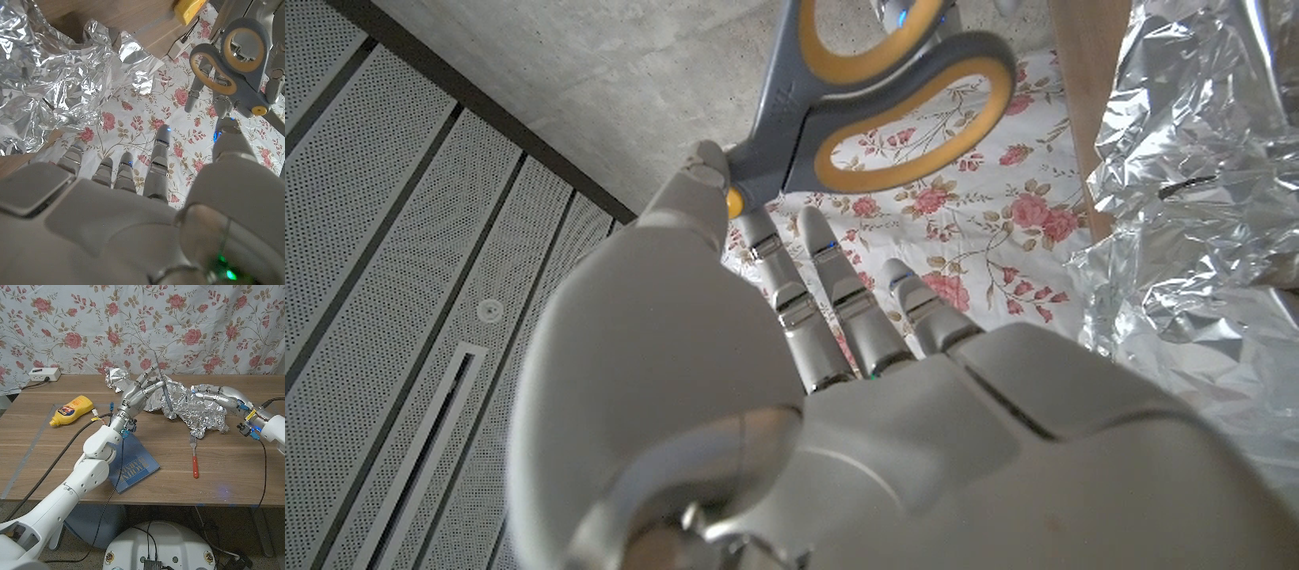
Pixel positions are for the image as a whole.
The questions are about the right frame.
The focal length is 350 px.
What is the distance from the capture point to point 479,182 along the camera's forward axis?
112.4 cm

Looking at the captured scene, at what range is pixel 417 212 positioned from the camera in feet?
3.257

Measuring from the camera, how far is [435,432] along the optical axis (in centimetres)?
99.9

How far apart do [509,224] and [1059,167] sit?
1512 mm

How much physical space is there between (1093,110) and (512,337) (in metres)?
1.548

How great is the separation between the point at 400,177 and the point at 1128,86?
1.518 m

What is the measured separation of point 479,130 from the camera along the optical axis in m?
1.133

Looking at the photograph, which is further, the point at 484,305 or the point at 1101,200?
the point at 484,305

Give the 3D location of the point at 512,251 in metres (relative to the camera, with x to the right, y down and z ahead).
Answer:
(-0.921, -0.132, 1.193)

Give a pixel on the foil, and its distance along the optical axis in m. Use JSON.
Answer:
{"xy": [1188, 205], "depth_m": 0.250}

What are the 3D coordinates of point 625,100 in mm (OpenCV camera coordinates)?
(-497, -554, 1098)

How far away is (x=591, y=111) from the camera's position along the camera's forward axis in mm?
1156

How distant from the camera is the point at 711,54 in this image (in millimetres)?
929

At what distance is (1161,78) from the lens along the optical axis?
285 mm

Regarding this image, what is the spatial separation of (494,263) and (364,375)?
398mm

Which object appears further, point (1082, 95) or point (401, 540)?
point (401, 540)

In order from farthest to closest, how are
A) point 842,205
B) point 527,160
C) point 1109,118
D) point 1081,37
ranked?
1. point 527,160
2. point 842,205
3. point 1081,37
4. point 1109,118

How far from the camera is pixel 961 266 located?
1.902 ft
